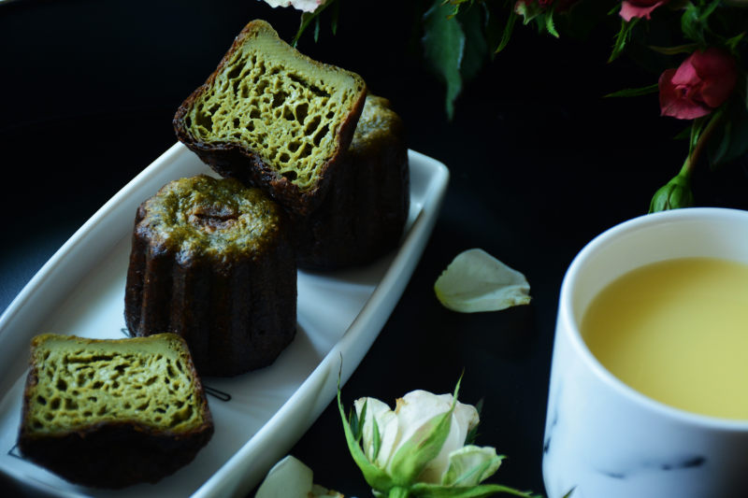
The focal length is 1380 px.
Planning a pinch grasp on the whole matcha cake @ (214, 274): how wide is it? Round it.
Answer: approximately 0.05 metres
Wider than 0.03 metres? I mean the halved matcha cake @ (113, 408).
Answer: yep
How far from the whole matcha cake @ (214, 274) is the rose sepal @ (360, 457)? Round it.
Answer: approximately 0.08 metres
